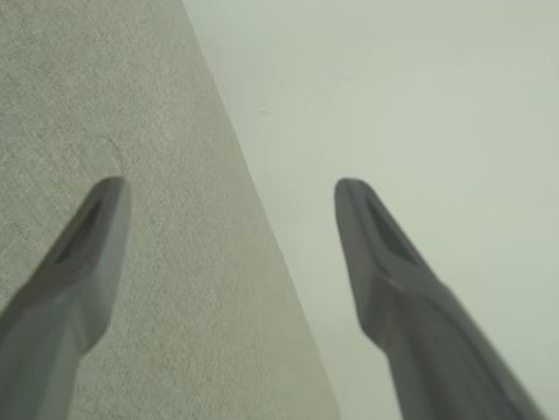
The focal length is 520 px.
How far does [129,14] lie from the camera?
0.286m

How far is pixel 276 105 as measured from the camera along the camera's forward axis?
692 mm

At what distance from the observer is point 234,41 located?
63.7 centimetres

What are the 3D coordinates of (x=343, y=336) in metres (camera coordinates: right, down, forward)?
(0.115, 0.230, 0.972)

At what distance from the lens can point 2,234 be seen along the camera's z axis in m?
0.172

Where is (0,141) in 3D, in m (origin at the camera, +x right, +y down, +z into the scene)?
(-0.102, -0.025, 0.175)

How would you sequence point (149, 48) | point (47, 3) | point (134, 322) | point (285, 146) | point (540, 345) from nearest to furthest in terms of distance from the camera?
point (47, 3), point (134, 322), point (149, 48), point (285, 146), point (540, 345)

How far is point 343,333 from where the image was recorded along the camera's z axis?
961 mm

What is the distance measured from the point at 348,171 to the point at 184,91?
17.14 inches

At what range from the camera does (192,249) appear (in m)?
0.315

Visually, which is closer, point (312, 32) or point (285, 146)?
point (312, 32)

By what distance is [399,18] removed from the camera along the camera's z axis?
0.619 m

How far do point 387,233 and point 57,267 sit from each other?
0.057 metres

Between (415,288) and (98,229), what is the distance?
5.4 cm

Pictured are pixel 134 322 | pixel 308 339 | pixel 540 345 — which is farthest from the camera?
pixel 540 345

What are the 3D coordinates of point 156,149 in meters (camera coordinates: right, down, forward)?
(-0.070, -0.035, 0.287)

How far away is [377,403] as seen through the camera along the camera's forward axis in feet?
3.590

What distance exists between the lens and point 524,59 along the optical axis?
25.39 inches

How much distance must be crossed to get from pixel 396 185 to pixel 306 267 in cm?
20.9

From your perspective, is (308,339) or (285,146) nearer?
(308,339)

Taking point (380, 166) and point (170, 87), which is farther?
point (380, 166)

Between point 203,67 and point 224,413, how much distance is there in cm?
26.1

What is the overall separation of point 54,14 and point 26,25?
23mm
